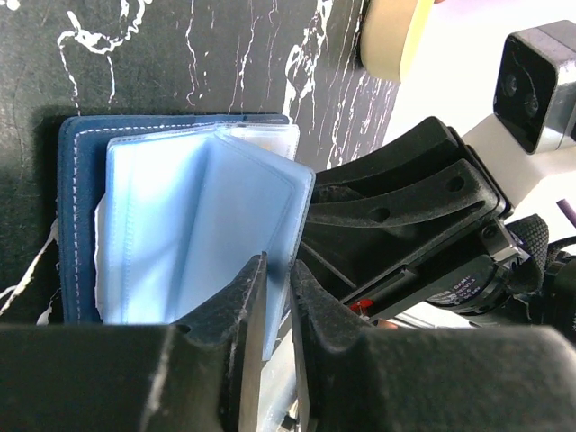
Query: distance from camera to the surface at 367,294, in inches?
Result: 6.9 in
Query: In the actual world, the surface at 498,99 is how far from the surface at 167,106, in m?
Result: 0.155 m
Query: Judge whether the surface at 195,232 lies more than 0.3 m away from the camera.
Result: No
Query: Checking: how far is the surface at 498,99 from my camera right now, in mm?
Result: 171 mm
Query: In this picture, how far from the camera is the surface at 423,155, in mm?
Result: 168 mm
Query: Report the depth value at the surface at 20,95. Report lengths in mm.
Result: 86 mm
